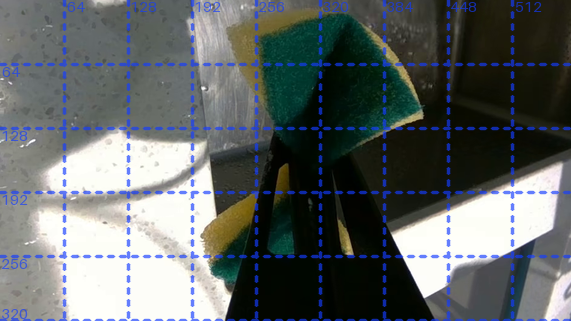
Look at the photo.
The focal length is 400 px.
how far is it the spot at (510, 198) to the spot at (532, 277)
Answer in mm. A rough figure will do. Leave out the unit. 268
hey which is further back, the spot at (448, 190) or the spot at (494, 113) spot at (494, 113)
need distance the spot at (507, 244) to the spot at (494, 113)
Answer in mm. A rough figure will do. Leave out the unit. 215
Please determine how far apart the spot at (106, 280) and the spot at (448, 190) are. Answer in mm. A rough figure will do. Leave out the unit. 330
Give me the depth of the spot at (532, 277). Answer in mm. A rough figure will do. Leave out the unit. 619
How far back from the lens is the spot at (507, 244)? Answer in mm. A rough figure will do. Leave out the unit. 463
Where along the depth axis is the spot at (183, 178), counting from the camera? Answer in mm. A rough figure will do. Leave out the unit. 228
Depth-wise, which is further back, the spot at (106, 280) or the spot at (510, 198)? spot at (510, 198)
